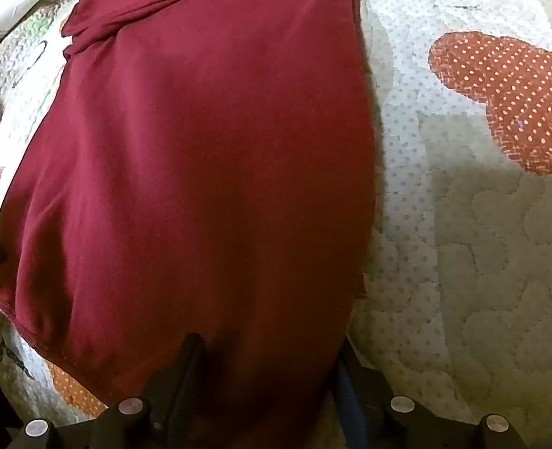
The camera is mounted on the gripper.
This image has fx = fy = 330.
lens-to-spot at (487, 200) distance = 12 cm.
the quilted heart-print bedspread at (497, 255) distance from viewpoint = 11 cm.
measured depth of the maroon garment at (199, 159) = 16 cm.
distance camera to the spot at (107, 93) = 22 cm.
